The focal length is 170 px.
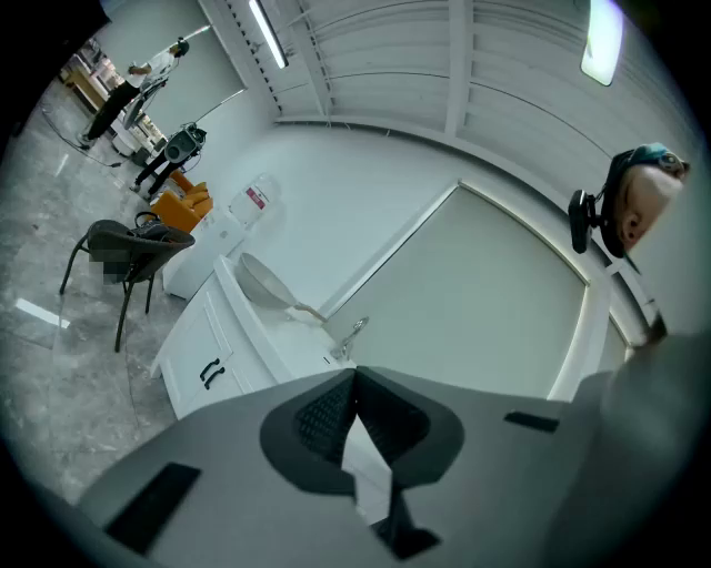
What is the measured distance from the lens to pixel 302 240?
114.9 cm

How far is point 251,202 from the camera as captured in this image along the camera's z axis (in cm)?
115.1

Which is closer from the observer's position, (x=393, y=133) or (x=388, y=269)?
(x=388, y=269)

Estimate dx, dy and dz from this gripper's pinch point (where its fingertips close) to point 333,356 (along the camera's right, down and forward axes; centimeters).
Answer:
(-10.7, 30.2, 66.4)

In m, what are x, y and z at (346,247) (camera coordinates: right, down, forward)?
(-0.052, -0.228, 1.054)

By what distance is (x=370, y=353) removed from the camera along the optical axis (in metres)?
0.914

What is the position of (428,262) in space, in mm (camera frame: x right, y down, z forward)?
(492, -142, 1058)

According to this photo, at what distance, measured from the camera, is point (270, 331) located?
57.9 centimetres

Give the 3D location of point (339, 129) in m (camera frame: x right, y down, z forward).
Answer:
(-0.210, -2.206, 1.885)

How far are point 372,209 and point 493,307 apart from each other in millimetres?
1046

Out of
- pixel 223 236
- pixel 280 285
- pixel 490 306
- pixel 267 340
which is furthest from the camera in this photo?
pixel 223 236

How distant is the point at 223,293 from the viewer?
50.1cm

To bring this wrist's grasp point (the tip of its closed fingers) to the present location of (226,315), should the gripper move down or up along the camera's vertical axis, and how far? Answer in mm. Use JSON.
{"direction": "down", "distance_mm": 51}

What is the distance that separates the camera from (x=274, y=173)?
1655 millimetres

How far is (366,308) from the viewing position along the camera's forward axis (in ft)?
3.339

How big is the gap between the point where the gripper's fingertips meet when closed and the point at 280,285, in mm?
766

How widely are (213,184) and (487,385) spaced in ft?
13.043

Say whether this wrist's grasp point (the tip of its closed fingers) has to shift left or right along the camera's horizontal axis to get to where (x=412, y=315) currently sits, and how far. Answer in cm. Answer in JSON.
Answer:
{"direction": "right", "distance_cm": 33.7}

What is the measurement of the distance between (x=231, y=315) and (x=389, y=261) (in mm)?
939

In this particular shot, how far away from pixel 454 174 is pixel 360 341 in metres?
1.552

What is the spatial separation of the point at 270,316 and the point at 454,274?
107.6 centimetres

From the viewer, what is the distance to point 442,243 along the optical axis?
42.93 inches

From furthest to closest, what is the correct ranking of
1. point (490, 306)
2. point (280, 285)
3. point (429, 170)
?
point (429, 170)
point (490, 306)
point (280, 285)

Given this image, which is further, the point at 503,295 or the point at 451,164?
the point at 451,164

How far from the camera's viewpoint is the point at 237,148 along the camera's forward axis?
236.1cm

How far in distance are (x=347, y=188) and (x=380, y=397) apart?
1487mm
